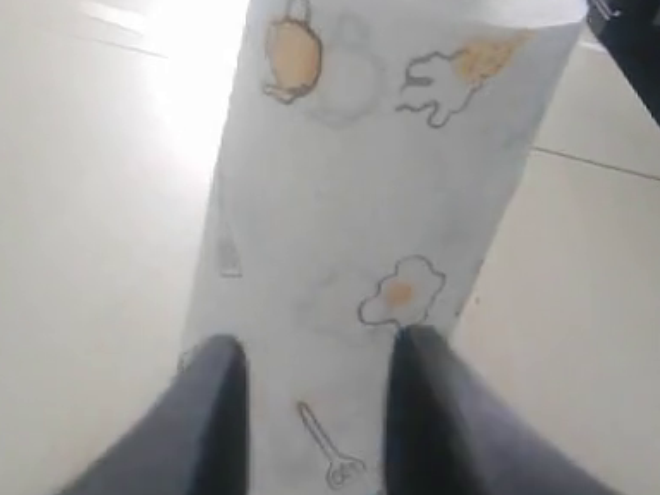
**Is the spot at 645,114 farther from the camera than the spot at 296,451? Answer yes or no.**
yes

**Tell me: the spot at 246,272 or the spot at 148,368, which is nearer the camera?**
the spot at 246,272

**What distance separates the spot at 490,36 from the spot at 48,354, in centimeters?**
roughly 31.1 cm

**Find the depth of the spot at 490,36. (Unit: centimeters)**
roughly 17.0 cm

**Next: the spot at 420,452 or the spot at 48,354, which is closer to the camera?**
the spot at 420,452

